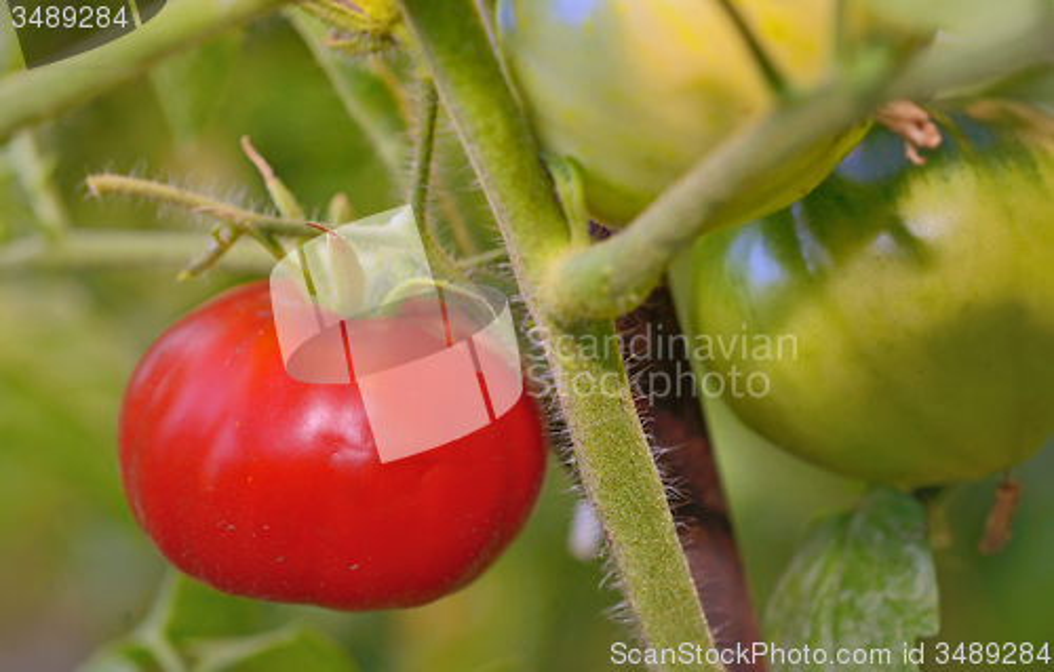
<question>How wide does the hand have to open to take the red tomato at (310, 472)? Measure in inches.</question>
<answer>That'd be about 2.6 inches.</answer>
